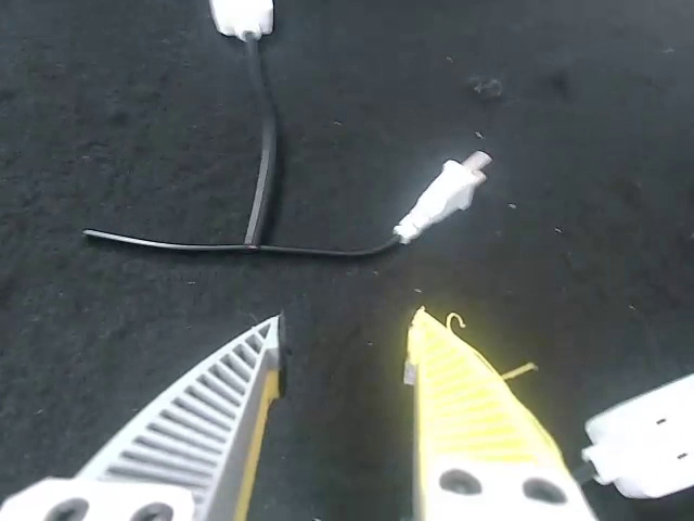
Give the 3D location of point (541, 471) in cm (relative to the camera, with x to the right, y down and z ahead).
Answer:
(3.2, 3.4, 7.7)

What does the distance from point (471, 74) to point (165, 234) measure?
7.51 inches

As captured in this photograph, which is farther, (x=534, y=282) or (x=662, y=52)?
(x=662, y=52)

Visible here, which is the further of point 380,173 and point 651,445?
point 380,173

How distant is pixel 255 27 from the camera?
0.857 ft

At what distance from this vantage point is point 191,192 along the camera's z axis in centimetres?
21.5

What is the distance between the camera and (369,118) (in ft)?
0.830

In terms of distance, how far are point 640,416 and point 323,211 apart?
0.142 m

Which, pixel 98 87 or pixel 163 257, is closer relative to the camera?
pixel 163 257

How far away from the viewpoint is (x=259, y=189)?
219mm

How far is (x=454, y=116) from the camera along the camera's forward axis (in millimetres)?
262

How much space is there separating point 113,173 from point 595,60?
0.923 feet

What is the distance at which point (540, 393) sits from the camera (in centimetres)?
18.9

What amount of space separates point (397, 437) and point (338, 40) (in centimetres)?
21.6

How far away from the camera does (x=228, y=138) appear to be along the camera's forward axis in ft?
0.769

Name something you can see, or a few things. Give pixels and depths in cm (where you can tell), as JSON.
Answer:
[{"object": "corded socket", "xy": [241, 16]}, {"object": "loose plug", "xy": [447, 194], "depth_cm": 21.2}]

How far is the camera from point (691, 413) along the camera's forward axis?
16.9 centimetres

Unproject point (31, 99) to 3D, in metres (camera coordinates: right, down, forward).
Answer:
(-0.141, -0.072, 0.231)
